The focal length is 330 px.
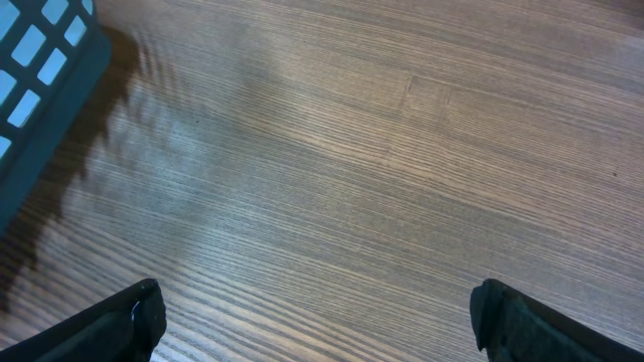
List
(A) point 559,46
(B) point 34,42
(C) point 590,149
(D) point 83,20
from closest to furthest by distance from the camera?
(B) point 34,42 → (D) point 83,20 → (C) point 590,149 → (A) point 559,46

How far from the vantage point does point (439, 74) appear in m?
0.303

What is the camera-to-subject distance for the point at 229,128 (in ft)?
0.932

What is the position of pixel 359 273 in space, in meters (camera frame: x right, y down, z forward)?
(0.028, 0.069, 0.248)

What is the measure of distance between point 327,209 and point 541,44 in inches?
10.49

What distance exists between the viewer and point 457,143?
0.925 ft

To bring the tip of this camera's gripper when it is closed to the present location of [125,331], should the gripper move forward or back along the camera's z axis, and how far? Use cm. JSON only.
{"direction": "back", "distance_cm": 1.7}

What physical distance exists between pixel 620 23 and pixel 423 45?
202 mm

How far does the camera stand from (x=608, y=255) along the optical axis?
0.253 meters

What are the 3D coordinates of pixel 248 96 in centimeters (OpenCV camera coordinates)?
(-6.7, -7.7, 29.4)

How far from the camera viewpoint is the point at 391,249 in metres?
0.254

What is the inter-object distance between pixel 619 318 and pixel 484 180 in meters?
0.136

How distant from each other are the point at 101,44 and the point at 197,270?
0.709 feet

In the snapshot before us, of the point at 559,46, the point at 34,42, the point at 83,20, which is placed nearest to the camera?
the point at 34,42

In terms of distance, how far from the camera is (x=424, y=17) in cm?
32.4

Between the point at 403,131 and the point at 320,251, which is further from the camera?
the point at 403,131

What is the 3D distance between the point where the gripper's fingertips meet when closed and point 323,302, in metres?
0.157

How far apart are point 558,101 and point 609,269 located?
0.491 feet

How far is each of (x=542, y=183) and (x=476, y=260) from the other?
0.091m

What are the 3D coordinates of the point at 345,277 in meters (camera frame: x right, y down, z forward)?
(0.017, 0.072, 0.247)

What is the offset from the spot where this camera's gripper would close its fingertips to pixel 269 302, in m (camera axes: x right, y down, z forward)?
(-0.039, 0.055, 0.146)

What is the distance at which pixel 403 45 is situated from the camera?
31.3cm

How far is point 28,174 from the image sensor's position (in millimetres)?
257

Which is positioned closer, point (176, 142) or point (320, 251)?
point (320, 251)

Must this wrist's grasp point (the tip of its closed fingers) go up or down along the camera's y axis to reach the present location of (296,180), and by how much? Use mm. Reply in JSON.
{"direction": "up", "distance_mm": 35}

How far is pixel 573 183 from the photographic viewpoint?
271 mm

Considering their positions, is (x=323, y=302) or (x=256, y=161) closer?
(x=323, y=302)
